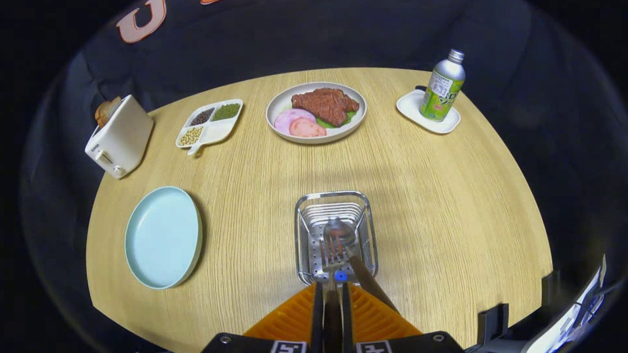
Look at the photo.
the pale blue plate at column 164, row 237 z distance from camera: 31.3 centimetres
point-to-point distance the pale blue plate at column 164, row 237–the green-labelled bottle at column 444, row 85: 62.0 centimetres
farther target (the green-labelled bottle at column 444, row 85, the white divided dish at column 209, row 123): The white divided dish
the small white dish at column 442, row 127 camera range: 39.7 centimetres
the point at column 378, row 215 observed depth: 30.4 centimetres
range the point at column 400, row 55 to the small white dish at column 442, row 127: 41.7 centimetres
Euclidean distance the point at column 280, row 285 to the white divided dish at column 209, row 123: 44.2 centimetres
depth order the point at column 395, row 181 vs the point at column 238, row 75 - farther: The point at column 238, row 75
